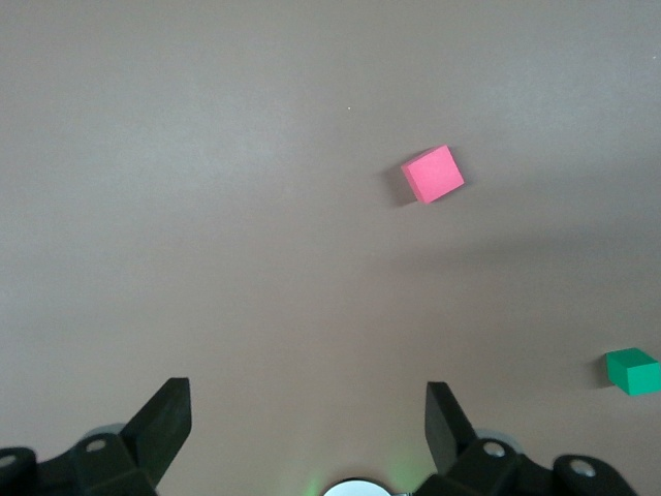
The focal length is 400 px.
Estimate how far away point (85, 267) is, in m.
0.647
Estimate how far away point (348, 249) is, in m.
0.631
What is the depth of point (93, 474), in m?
0.094
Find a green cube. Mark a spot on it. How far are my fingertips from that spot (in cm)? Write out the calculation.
Where the fingertips would meet: at (308, 403), depth: about 16.4 cm
Green cube: at (634, 371), depth: about 61.1 cm
Ahead = object depth - fingertip depth = 61.1 - 16.4 = 44.7 cm
Right of the fingertips: about 47.4 cm
Down from the fingertips: about 12.1 cm
Total distance = sqrt(ahead^2 + right^2 + down^2) = sqrt(44.7^2 + 47.4^2 + 12.1^2) = 66.3 cm
